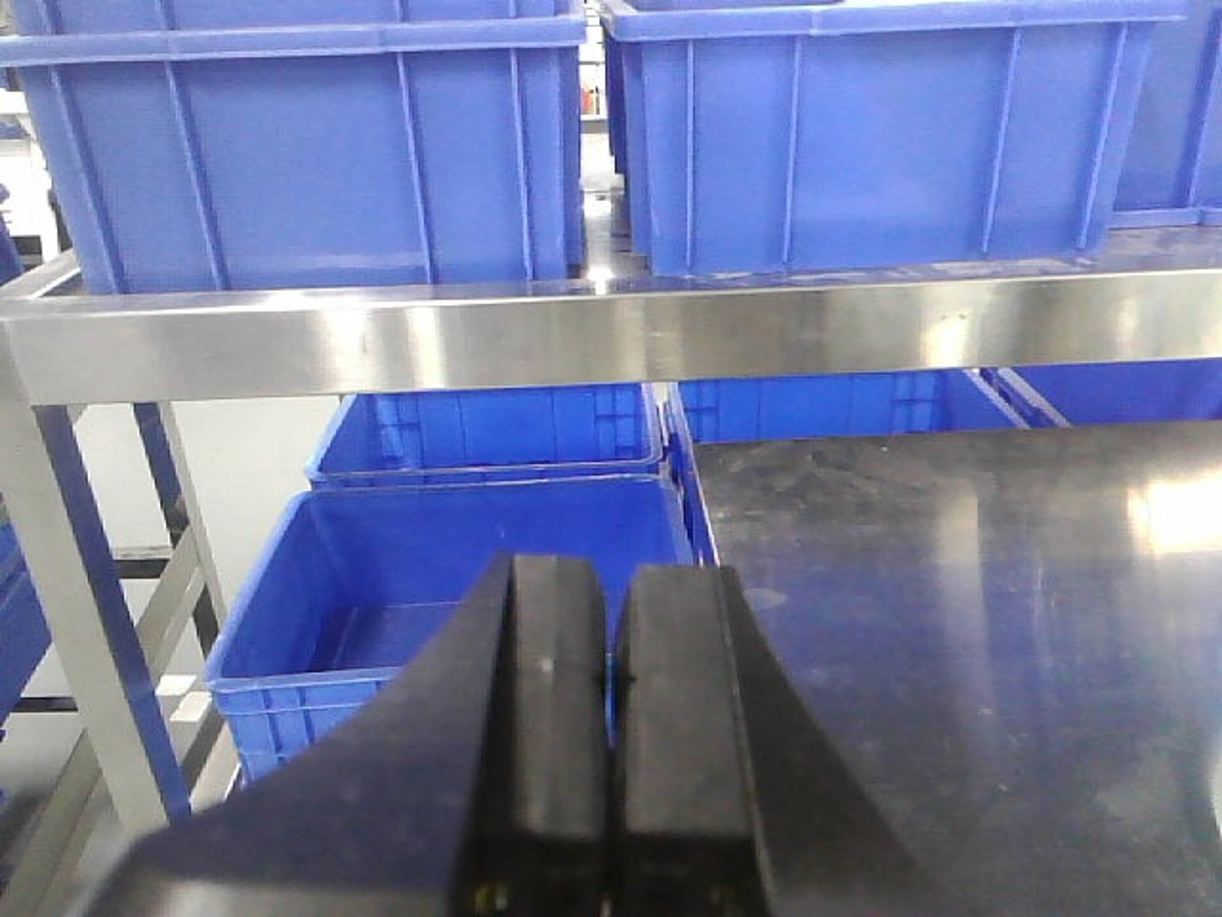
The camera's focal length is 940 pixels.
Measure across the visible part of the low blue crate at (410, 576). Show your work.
Actual size ≈ 47.3 cm
Edge pixels: (206, 670), (628, 476)
Apparent size = √((628 - 206)² + (670 - 476)²) = 464 px
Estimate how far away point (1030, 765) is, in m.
0.363
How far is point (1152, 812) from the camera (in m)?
0.340
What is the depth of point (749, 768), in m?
0.080
